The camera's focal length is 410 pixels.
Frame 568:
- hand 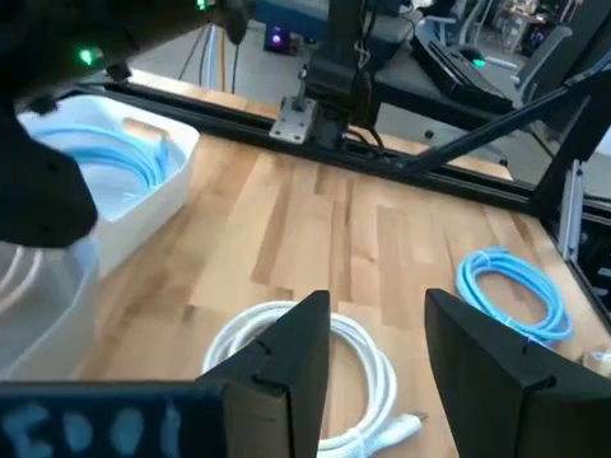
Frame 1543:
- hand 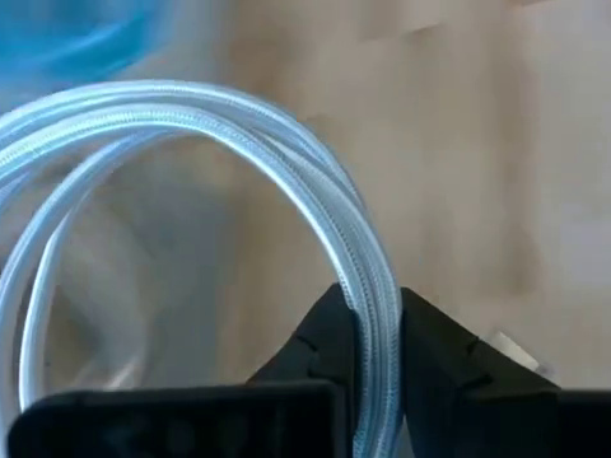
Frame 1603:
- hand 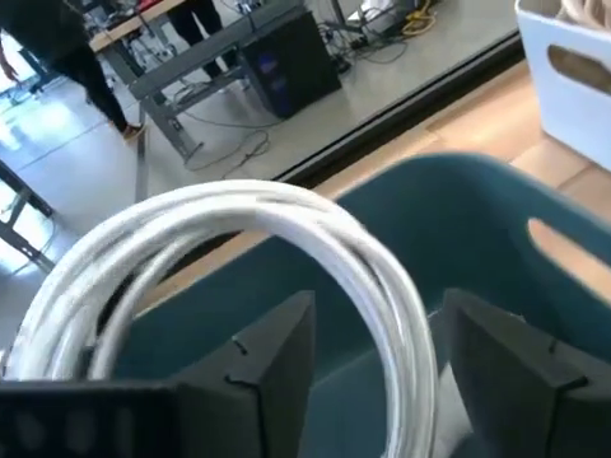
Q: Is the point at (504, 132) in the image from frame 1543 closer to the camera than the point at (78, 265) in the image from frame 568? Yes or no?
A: Yes.
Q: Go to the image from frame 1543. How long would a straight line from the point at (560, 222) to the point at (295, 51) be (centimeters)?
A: 21.7 cm.
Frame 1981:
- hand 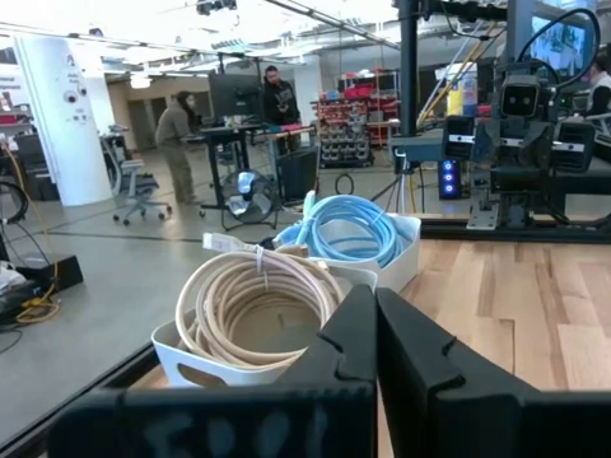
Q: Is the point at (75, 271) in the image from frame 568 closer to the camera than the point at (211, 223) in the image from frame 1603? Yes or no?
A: No.
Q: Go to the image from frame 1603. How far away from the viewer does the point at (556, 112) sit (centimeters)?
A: 24.6 cm.
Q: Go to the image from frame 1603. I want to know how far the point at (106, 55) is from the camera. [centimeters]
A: 259.6 cm.
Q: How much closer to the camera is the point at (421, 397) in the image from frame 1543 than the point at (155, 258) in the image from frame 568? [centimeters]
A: 36.3 cm.
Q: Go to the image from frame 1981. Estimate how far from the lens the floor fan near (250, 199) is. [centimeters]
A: 353.8 cm.
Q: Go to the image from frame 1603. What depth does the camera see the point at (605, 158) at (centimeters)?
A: 22.5 cm.
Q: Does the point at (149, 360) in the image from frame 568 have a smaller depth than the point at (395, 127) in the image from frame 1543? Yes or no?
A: No.
